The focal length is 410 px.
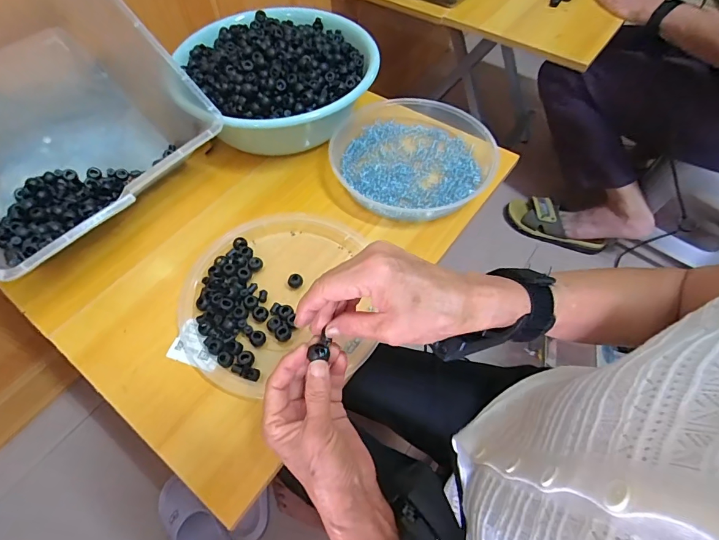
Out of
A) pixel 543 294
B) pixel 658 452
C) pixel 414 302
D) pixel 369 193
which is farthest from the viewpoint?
pixel 369 193

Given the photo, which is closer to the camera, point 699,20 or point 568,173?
point 699,20

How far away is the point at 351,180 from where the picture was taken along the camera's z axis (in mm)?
573

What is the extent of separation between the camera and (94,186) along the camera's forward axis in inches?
20.85

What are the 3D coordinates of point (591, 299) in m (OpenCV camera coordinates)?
(0.173, 0.022, 0.318)

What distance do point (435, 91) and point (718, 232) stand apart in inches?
40.10

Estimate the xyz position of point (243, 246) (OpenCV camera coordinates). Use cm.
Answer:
(-14.7, -2.9, 50.9)

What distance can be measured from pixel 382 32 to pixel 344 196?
1.076 metres

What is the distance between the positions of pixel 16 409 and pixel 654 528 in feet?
3.385

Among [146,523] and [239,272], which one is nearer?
[239,272]

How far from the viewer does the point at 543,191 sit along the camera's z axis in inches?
52.43

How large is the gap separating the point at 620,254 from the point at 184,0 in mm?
1131

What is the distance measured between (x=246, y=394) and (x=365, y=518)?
17.3 cm

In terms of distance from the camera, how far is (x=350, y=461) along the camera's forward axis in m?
0.303

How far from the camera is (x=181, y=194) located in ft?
1.926

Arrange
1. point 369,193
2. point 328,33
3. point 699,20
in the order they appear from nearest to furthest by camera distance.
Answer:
point 369,193, point 328,33, point 699,20

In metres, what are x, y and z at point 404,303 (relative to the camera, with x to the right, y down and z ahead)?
(0.028, 0.022, 0.268)

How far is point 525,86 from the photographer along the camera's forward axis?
57.57 inches

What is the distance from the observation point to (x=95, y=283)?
509 mm

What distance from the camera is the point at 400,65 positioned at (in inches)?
60.09

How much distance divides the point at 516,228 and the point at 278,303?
0.864 meters

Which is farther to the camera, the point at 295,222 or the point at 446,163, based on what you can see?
the point at 446,163

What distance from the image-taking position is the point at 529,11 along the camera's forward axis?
33.10 inches
